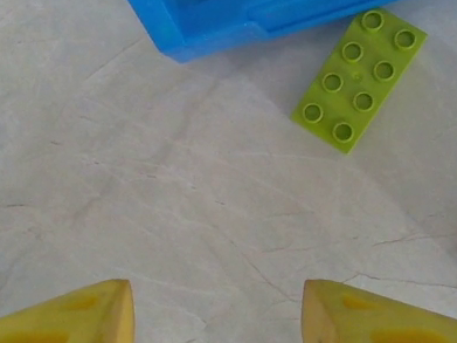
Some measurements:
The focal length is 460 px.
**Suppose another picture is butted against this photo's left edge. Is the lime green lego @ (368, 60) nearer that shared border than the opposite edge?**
No.

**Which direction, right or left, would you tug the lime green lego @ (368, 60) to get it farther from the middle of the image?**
Right.

